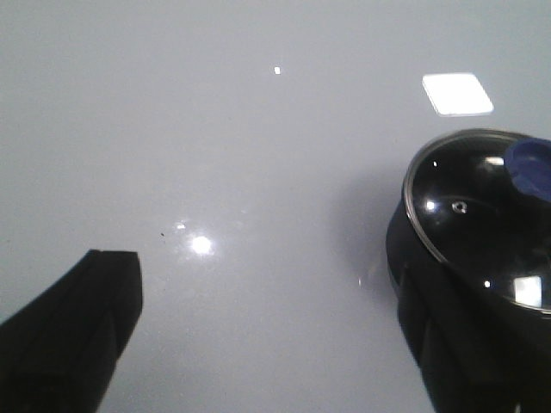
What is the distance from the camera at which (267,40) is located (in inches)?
23.46

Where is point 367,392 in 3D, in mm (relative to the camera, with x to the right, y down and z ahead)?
(71, 160, 332)

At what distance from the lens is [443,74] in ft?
1.851

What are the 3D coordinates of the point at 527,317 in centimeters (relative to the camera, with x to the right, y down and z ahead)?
(4.9, 2.5, 8.3)

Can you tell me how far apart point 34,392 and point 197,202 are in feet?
1.184

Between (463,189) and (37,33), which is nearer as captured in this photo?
(463,189)

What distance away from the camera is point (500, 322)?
83 millimetres

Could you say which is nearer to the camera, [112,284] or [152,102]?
[112,284]

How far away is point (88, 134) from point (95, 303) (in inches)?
17.12

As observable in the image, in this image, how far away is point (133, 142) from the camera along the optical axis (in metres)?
0.476

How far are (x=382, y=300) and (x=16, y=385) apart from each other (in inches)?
13.27

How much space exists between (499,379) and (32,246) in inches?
16.51

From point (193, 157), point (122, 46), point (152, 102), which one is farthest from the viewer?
point (122, 46)

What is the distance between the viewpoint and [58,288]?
96mm

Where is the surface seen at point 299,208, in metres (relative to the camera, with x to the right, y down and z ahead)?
(0.023, 0.022, 0.428)

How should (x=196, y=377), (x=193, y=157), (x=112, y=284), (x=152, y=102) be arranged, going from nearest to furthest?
(x=112, y=284), (x=196, y=377), (x=193, y=157), (x=152, y=102)

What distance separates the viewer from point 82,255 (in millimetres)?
393

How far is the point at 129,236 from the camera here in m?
0.406

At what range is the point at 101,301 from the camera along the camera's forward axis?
3.59 inches

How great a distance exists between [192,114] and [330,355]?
310 millimetres

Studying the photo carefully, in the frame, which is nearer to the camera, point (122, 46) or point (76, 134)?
point (76, 134)

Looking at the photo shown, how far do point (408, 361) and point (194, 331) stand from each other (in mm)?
178

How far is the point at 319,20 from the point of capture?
631mm
